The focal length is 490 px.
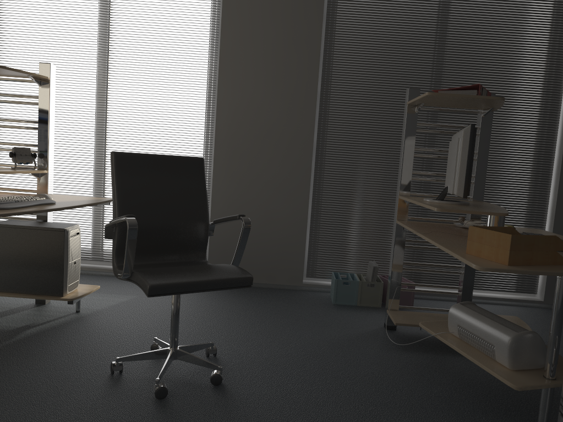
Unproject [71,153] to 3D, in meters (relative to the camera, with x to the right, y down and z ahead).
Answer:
(-1.80, -0.49, 4.17)

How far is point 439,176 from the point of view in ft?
13.2

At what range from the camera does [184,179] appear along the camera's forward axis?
8.38ft

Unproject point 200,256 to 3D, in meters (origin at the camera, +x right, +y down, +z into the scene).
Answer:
(-0.43, 0.24, 2.59)

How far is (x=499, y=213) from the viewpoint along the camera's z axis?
2.28 metres

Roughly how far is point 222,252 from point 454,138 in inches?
82.2

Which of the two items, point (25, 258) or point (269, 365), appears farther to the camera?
point (25, 258)

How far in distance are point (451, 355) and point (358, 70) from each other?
2293 mm

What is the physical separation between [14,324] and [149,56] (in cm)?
228

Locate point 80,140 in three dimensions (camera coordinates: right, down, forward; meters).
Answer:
(-1.67, -0.59, 4.04)

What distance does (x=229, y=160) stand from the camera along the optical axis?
397 cm

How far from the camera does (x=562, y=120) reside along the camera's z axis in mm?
3950

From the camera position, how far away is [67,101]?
412cm

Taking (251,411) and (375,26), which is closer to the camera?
(251,411)

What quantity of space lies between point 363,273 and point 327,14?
214cm

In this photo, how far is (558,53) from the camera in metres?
3.90

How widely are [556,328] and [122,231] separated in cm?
191

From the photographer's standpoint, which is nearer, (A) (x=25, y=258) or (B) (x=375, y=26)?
(A) (x=25, y=258)

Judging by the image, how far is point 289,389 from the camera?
2284 mm

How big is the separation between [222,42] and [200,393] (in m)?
2.74

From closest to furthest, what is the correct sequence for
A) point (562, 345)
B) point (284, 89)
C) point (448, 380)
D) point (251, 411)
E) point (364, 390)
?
point (251, 411)
point (364, 390)
point (448, 380)
point (562, 345)
point (284, 89)

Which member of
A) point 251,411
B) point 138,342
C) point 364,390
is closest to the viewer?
point 251,411

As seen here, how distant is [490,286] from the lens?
4111 millimetres
